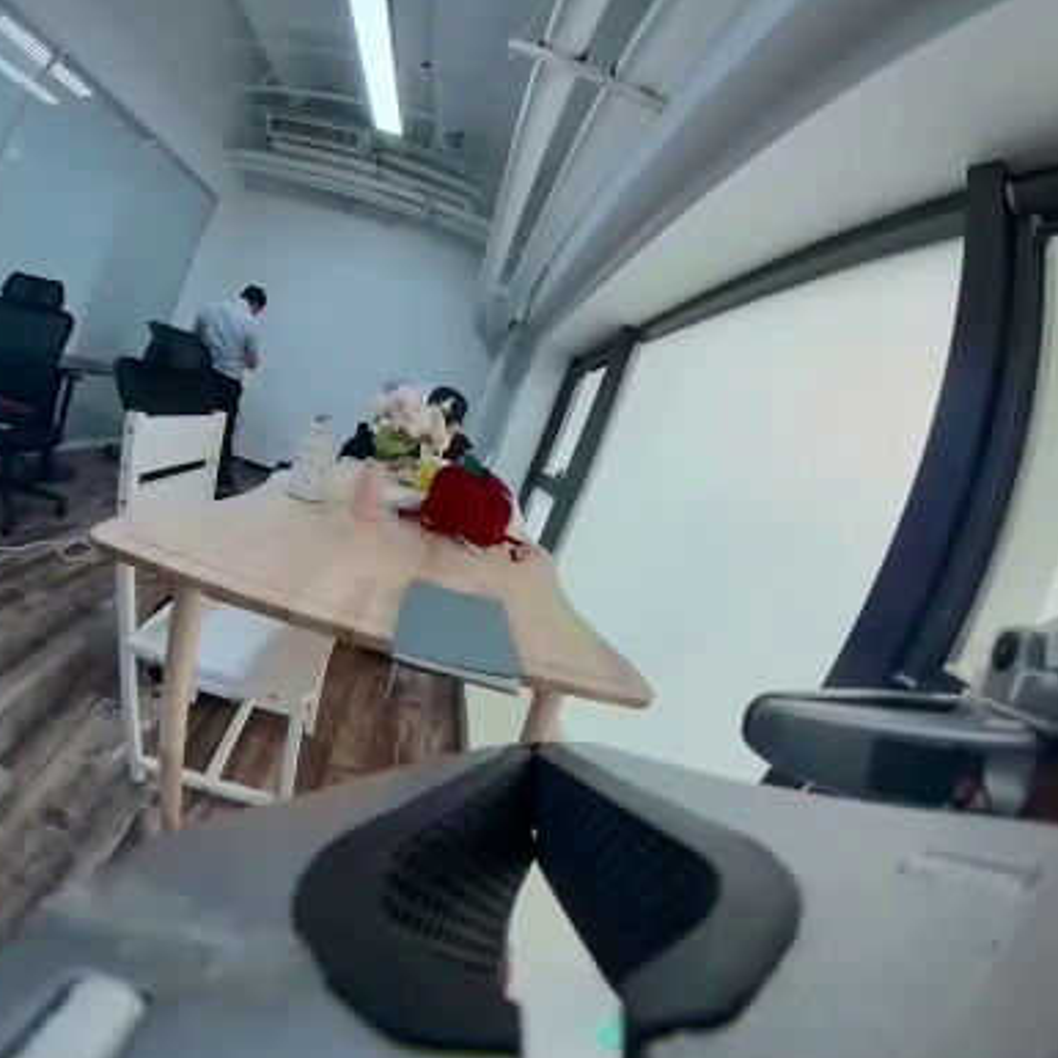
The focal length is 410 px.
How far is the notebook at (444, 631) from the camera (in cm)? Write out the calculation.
Real size: about 14.8 cm
Edges: (397, 619), (514, 650)
Apparent size = sqrt((514 - 397)^2 + (650 - 619)^2) = 121 px
Distance = focal length * real size / apparent size = 410 * 14.8 / 121 = 50.1 cm
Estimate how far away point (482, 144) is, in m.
2.475
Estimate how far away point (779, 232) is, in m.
0.814
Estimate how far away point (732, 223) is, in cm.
87.0
